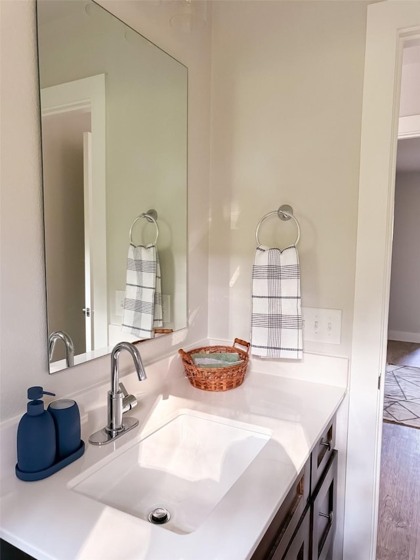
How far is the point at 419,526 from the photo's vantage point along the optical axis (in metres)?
2.00

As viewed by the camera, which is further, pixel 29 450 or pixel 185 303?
pixel 185 303

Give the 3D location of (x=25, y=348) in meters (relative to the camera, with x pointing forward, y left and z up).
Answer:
(0.93, 0.42, -0.16)

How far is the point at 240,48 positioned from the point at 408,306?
5193mm

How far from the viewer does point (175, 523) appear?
36.8 inches

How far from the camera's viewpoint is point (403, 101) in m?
2.82

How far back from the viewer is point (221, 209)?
1658mm

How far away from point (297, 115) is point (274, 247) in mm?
485

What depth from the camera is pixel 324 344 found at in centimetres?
148

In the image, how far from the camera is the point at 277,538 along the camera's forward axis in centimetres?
91

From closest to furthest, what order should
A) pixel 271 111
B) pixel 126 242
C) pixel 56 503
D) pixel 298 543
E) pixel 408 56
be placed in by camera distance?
pixel 56 503 < pixel 298 543 < pixel 126 242 < pixel 271 111 < pixel 408 56

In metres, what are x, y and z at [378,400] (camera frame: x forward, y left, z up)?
(1.41, -0.59, -0.42)

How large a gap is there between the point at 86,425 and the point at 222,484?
0.39 metres

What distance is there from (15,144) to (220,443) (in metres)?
0.94

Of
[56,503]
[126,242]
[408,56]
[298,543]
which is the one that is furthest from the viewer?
[408,56]

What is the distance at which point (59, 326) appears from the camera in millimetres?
1023

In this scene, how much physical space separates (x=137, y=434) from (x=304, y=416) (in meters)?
0.49

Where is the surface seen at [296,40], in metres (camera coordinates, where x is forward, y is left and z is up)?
(1.47, -0.31, 0.86)

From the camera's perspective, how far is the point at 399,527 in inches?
78.2

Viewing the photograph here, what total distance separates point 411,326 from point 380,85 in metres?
5.20

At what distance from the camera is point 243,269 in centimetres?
163

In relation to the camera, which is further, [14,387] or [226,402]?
[226,402]

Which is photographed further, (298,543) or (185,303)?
(185,303)
